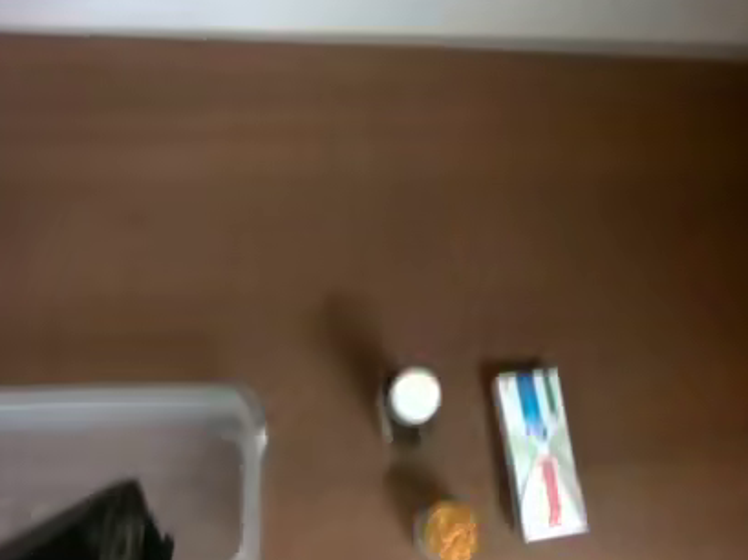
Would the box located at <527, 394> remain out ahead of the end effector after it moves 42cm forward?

no

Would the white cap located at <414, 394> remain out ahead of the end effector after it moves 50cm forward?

no

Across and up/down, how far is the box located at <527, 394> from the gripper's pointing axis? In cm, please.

Go 6.9cm right and 19.1cm down.

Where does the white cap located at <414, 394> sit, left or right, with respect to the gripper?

The answer is left.

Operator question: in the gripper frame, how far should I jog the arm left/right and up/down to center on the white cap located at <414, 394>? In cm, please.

Go 1.5cm left and 13.6cm down.

